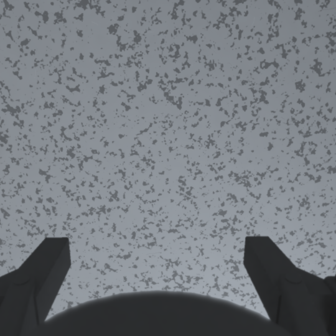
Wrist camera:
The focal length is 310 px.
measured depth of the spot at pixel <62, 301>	33.5 cm.
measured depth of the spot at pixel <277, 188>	30.8 cm.
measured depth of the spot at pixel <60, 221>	31.0 cm.
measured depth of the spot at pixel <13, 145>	28.6 cm.
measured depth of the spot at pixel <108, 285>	33.2 cm.
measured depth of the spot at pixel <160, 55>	27.0 cm.
